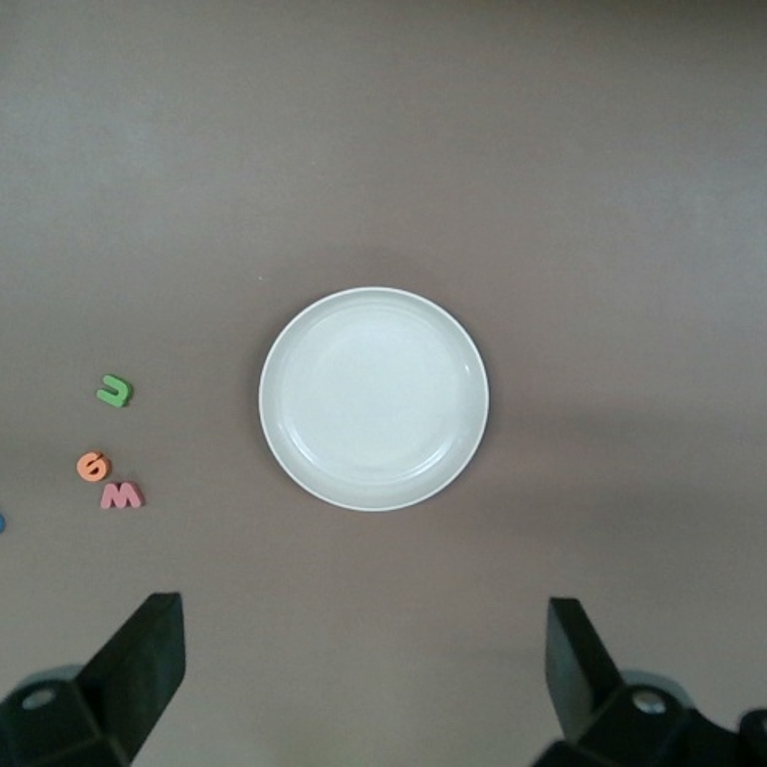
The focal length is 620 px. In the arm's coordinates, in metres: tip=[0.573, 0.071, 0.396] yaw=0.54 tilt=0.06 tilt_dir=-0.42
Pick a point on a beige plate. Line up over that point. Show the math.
Beige plate: pixel (373, 401)
Where the gripper would land: (380, 381)
Gap right in the image ~ -0.007 m
Gap up in the image ~ -0.019 m
Image right, in the arm's axes = (cos(yaw), sin(yaw)) = (cos(0.54), sin(0.54)) = (0.858, 0.514)
Image up, in the arm's axes = (-sin(yaw), cos(yaw)) = (-0.514, 0.858)
Move = gap right * image right + gap up * image up = -0.007 * (0.858, 0.514) + (-0.019) * (-0.514, 0.858) = (0.004, -0.020) m
Goal = tip + move = (0.573, 0.071) + (0.004, -0.020) = (0.577, 0.051) m
Distance to move = sqrt(0.004**2 + (-0.020)**2) = 0.02040 m
Lined up before the move (within 0.02 m)? 0.02040 >= 0.02, so no
